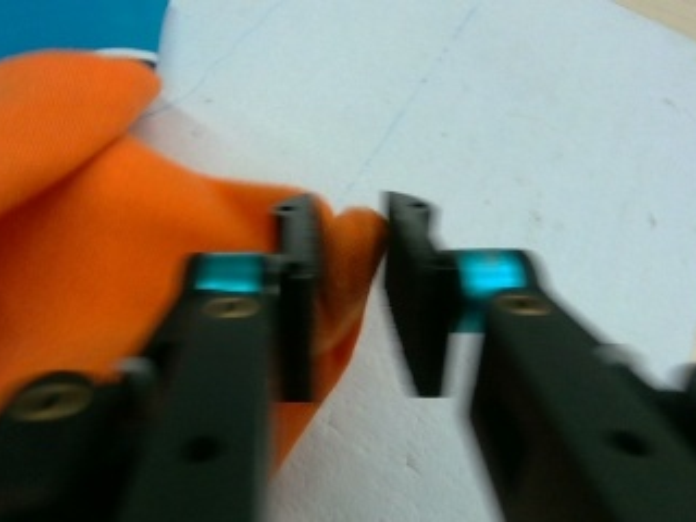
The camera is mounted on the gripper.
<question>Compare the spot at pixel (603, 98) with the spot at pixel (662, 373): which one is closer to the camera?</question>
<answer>spot at pixel (662, 373)</answer>
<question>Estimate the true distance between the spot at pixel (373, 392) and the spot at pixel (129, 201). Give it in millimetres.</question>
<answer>88</answer>
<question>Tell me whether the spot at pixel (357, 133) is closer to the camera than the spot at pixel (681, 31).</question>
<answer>Yep</answer>
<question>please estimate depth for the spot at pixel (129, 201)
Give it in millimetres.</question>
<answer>126</answer>
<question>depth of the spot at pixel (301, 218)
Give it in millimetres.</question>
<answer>101</answer>
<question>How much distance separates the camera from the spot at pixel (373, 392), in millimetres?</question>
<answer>138</answer>
